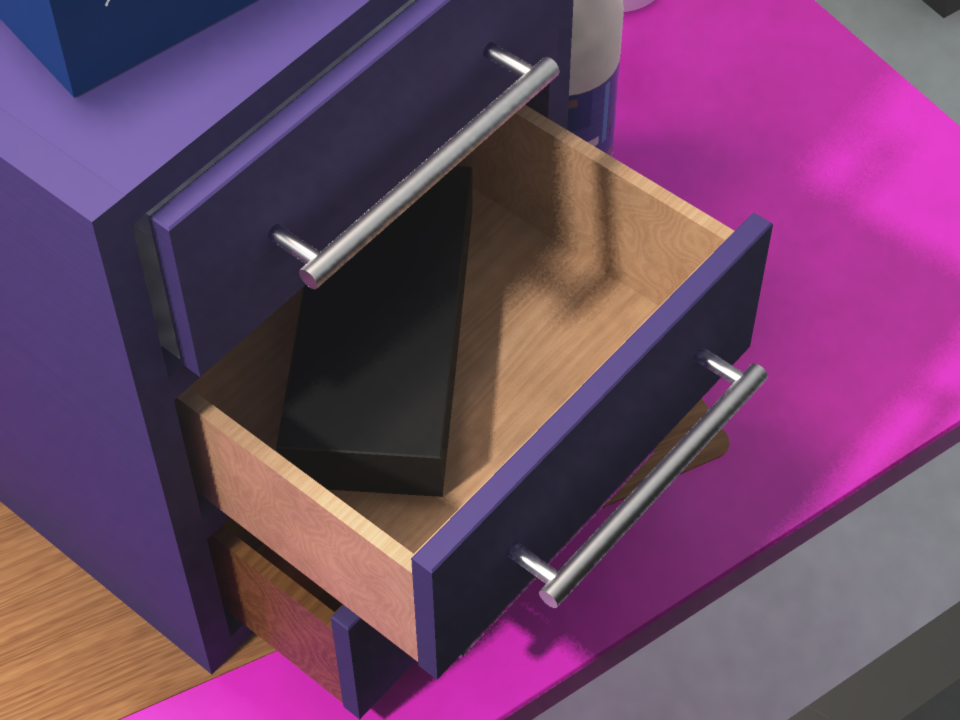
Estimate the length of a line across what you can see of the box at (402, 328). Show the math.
True span ~ 8.4 cm
Edge pixels: (298, 317), (459, 334)
Apparent span = sqrt((459 - 298)**2 + (334 - 317)**2) = 162 px
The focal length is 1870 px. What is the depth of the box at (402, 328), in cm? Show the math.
Depth = focal length * true span / apparent span = 1870 * 8.4 / 162 = 97.0 cm
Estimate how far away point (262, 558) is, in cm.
98.2
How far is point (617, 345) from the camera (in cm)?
101.0
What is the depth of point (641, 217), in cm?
98.2
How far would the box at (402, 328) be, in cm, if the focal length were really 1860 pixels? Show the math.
Depth = focal length * true span / apparent span = 1860 * 8.4 / 162 = 96.4 cm
